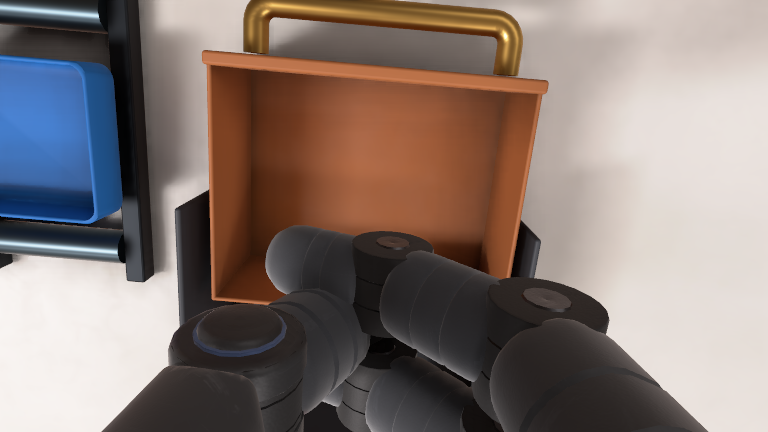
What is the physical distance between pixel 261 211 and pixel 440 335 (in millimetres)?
299

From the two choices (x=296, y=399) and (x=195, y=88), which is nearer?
(x=296, y=399)

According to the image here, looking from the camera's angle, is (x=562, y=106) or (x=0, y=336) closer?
(x=562, y=106)

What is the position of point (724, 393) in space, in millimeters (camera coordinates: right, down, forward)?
(317, 165, 424)

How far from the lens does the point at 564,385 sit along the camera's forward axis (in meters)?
0.067

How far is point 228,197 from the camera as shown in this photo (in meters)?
0.316

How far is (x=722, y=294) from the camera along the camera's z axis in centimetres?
39.7

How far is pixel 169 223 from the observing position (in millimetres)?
388

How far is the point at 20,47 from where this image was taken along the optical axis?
351 millimetres

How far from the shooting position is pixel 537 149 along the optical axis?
365 millimetres

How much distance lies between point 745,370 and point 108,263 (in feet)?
1.907

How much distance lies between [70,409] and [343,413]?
452 millimetres

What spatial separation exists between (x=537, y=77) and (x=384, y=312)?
0.983ft

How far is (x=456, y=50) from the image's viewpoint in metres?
0.346

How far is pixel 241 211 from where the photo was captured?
34.8 centimetres

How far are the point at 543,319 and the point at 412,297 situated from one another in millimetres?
29

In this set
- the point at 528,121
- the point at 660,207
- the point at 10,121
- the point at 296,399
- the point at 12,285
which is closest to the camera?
the point at 296,399

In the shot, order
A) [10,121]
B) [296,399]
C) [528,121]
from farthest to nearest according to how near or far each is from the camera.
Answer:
[10,121] > [528,121] > [296,399]

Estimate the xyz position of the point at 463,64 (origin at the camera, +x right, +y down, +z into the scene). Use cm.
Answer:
(6.1, -11.6, 34.8)

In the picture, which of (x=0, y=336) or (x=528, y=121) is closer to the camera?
(x=528, y=121)

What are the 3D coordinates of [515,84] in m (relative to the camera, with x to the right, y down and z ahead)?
(0.076, -0.076, 0.264)

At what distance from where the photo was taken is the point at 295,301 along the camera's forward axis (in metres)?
0.109

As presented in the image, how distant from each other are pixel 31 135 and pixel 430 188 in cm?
30.2
